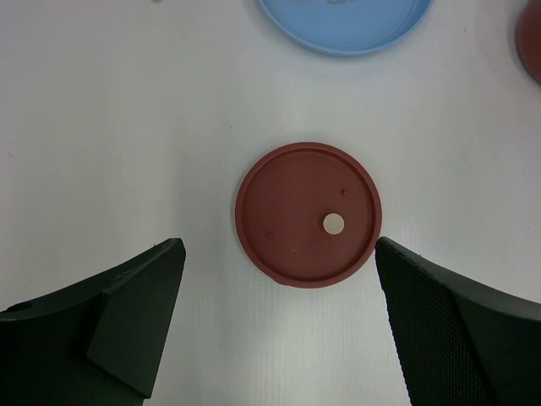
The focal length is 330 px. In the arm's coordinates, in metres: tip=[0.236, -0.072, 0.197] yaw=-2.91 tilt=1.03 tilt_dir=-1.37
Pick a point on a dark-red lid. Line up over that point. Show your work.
Dark-red lid: at (296, 194)
Going straight down, the gripper lands at: (269, 252)
Offset right in the picture ≈ 0.027 m
Offset up in the picture ≈ 0.057 m
Picture right, in the arm's axes = (cos(yaw), sin(yaw)) = (cos(-2.91), sin(-2.91)) = (-0.973, -0.230)
Picture up, in the arm's axes = (-sin(yaw), cos(yaw)) = (0.230, -0.973)
Move = offset right · picture right + offset up · picture up = 0.027 · (-0.973, -0.230) + 0.057 · (0.230, -0.973) = (-0.013, -0.062) m
Target = tip + move = (0.236, -0.072) + (-0.013, -0.062) = (0.223, -0.134) m
Length of the move = √((-0.013)² + (-0.062)²) = 0.063 m
Lined up already (within 0.02 m)? 0.063 ≥ 0.02, so no
